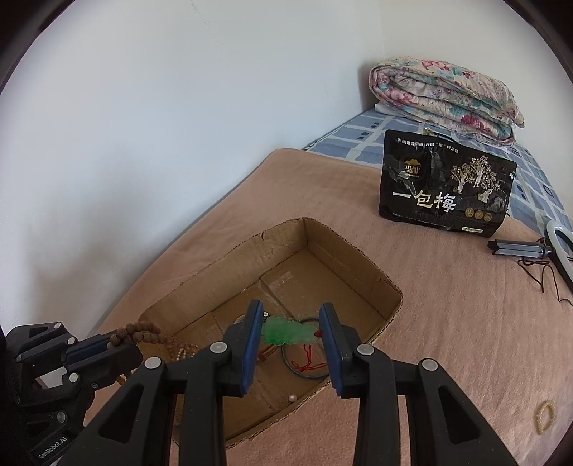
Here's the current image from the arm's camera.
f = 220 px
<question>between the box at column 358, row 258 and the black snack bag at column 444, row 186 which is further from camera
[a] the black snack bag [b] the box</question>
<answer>a</answer>
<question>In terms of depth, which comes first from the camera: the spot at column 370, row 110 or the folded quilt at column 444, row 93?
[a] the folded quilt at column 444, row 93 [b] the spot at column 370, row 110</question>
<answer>a</answer>
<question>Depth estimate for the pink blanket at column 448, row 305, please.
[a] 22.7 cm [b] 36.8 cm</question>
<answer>a</answer>
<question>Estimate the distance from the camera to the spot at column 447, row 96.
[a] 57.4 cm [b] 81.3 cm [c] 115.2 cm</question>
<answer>a</answer>
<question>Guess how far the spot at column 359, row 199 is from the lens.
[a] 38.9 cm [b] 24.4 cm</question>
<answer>a</answer>
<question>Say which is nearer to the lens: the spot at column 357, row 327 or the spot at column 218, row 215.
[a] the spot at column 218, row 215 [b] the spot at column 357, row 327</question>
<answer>b</answer>
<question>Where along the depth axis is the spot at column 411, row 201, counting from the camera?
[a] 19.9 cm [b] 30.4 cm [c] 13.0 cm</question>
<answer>b</answer>
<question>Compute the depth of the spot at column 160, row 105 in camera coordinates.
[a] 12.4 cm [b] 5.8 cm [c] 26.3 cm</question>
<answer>c</answer>
